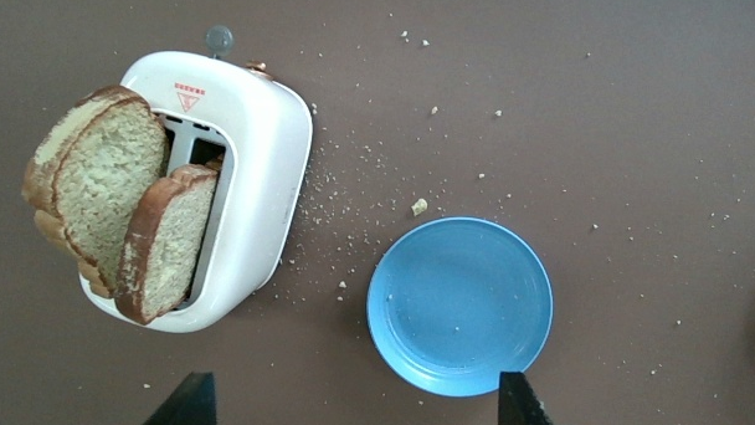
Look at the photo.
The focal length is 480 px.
<question>To spot the toaster near the beginning of an edge-to-edge sweep of the photo, should the sweep begin at the right or left edge?</question>
<answer>left</answer>
<question>From the camera's view, which way, left or right, would the gripper need to slide to meet the toaster?</question>
<answer>left</answer>
